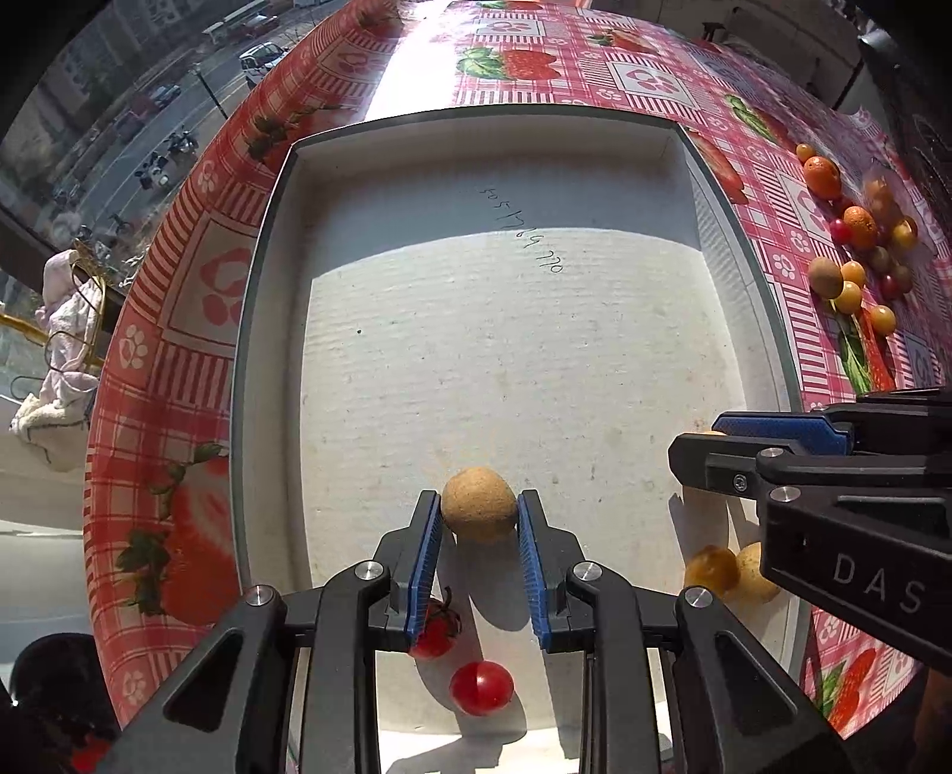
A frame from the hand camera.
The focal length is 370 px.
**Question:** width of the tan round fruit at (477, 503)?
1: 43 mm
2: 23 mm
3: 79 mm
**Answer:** 2

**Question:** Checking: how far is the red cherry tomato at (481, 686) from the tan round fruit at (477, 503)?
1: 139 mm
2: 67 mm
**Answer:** 2

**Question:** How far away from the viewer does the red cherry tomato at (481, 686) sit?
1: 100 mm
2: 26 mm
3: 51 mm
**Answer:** 1

